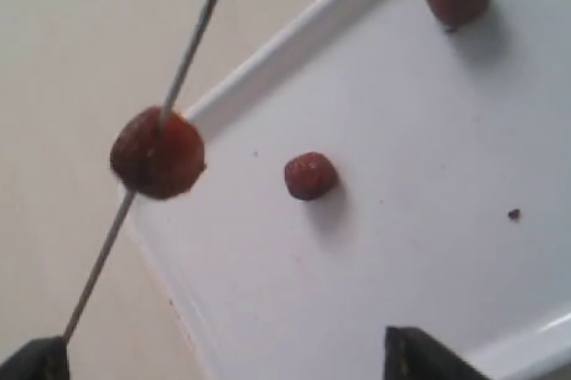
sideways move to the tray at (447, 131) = right by 10 cm
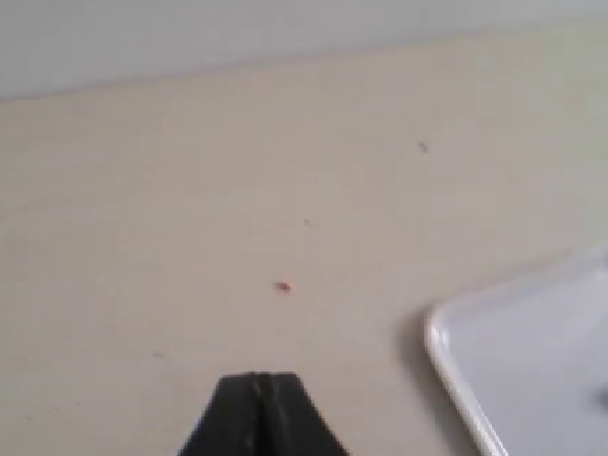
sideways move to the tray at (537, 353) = right by 20 cm
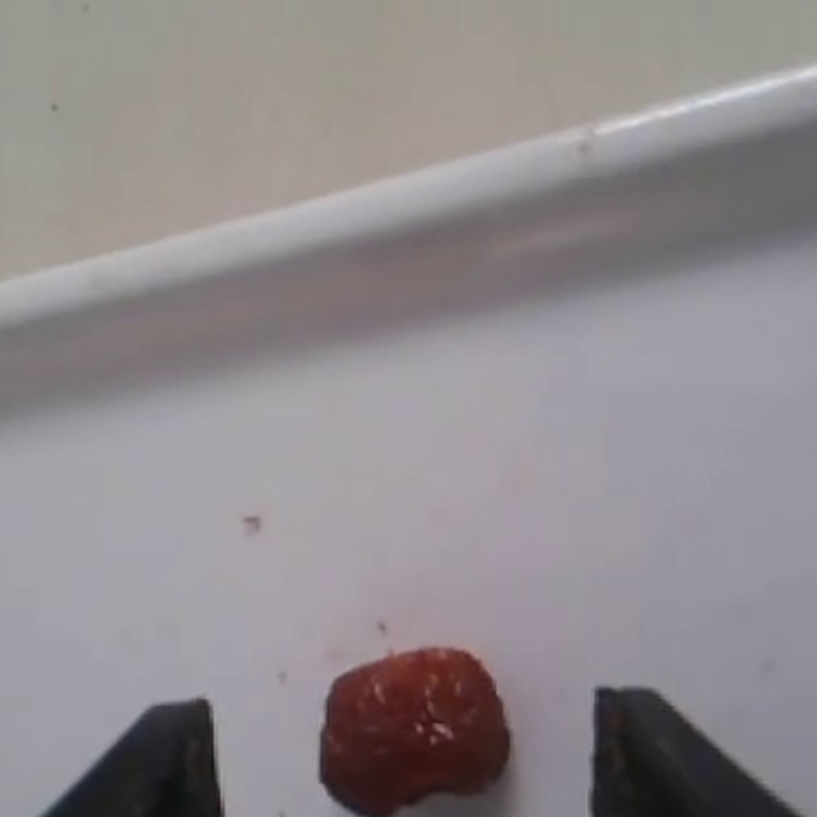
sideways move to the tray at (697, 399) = right by 4 cm
